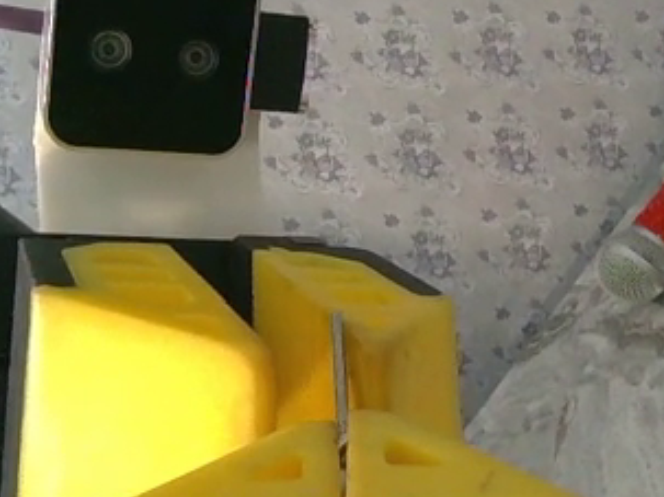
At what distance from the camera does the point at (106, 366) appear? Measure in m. 0.106
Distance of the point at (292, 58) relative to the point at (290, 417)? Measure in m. 0.090
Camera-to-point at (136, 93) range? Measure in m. 0.177
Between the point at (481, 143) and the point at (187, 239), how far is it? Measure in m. 0.592
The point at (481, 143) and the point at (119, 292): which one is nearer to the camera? point at (119, 292)
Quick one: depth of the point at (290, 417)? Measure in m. 0.127
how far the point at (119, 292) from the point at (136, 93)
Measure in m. 0.072
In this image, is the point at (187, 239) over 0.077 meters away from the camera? yes
